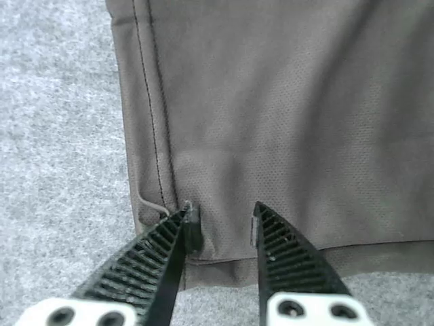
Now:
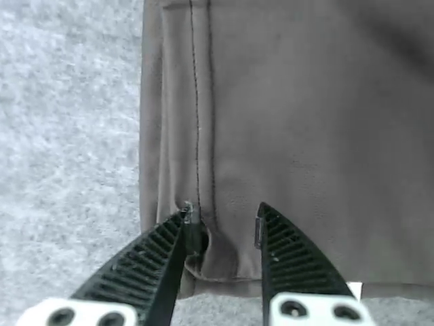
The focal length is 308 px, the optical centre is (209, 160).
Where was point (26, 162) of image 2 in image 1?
[36, 187]
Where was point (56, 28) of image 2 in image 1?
[53, 74]
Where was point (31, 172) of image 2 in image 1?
[40, 195]
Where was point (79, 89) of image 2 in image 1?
[75, 120]
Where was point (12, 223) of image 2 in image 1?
[27, 244]
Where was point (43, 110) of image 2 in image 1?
[47, 141]
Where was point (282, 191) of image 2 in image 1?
[254, 183]
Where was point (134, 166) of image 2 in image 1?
[126, 178]
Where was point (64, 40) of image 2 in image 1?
[60, 82]
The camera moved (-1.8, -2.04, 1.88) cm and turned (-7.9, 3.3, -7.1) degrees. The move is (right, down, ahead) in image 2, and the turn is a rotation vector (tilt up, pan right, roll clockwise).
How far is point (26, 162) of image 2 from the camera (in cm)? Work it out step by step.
In image 1: (36, 187)
Lens distortion: small
Without the rotation = (36, 187) rotated by (7.9, -3.3, 7.1) degrees = (12, 121)
Parallax in y = 121 - 162 = -41 px
Pixels from centre = 121 - 160 = -39 px
Depth = (focal length * move down - pixels from centre * move ahead) / parallax = (308 * (-2.04) - (-39) * 1.88) / (-41) = (-628.32 - (-73.32)) / (-41) = -555 / (-41) = 13.5 cm
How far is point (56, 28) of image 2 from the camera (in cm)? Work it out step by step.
In image 1: (53, 74)
Lens distortion: small
Without the rotation = (53, 74) rotated by (7.9, -3.3, 7.1) degrees = (36, 1)
Parallax in y = 1 - 28 = -27 px
Pixels from centre = 1 - 160 = -159 px
Depth = (focal length * move down - pixels from centre * move ahead) / parallax = (308 * (-2.04) - (-159) * 1.88) / (-27) = (-628.32 - (-298.92)) / (-27) = -329.4 / (-27) = 12.2 cm
